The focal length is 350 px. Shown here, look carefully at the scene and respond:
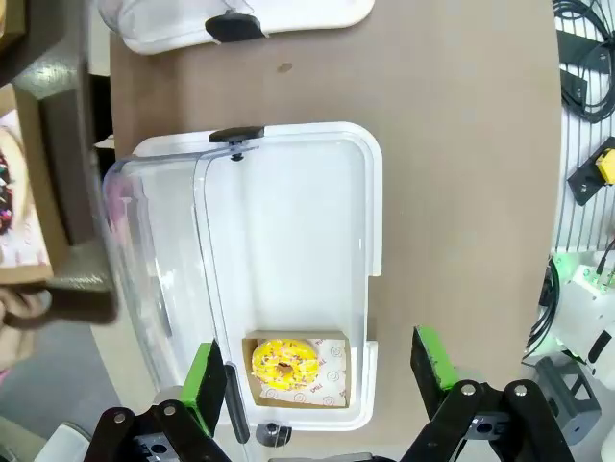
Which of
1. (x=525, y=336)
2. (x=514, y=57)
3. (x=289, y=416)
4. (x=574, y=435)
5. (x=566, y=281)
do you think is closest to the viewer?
(x=514, y=57)

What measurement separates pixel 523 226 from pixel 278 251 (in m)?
0.33

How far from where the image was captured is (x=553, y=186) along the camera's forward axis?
1.238 ft

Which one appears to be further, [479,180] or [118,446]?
[479,180]

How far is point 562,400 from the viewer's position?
4.153 ft

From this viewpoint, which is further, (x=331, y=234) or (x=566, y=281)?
(x=566, y=281)

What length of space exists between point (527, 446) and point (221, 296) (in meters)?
0.43

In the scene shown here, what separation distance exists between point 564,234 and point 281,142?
55.5cm

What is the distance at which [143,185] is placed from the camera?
0.42 meters

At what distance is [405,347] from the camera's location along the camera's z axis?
46.7 centimetres

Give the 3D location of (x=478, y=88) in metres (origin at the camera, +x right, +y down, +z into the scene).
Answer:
(0.202, -0.175, 0.352)

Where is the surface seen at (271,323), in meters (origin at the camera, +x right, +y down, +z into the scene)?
(-0.049, 0.121, 0.466)

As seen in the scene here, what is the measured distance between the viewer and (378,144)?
0.36m

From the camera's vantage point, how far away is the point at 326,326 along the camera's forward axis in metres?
0.46

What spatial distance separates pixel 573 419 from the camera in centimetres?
117.9

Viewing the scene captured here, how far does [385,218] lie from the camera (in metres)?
0.41

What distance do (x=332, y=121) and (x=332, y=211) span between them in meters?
0.11
